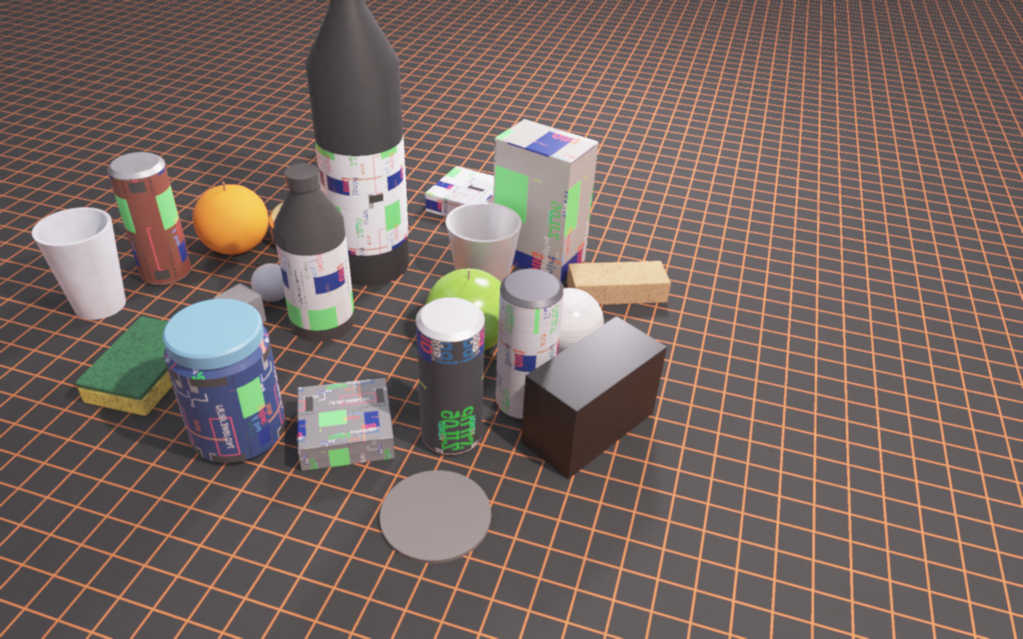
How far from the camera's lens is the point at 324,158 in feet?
2.57

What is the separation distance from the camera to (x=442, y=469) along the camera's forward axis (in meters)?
0.67

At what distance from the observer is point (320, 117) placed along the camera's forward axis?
0.76 m

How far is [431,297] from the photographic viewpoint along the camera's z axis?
753 mm

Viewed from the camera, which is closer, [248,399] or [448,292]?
[248,399]

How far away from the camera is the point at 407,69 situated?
1.36 meters

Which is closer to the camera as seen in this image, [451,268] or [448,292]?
[448,292]

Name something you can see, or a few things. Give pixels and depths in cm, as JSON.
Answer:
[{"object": "bottle", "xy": [313, 259], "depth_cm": 72.9}, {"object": "box", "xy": [344, 424], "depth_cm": 66.5}]

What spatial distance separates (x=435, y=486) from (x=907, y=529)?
0.38 m

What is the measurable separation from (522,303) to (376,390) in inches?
6.41

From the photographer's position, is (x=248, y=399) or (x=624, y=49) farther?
(x=624, y=49)

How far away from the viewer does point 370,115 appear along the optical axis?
748 millimetres

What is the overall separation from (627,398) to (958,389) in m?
0.35

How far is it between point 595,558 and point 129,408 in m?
0.42

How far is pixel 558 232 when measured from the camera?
0.84 metres

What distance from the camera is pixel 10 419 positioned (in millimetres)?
692

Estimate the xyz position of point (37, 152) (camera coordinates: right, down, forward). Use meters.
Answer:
(-0.643, -0.226, 1.074)

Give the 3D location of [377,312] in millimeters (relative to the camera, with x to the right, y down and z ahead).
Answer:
(-140, -7, 829)
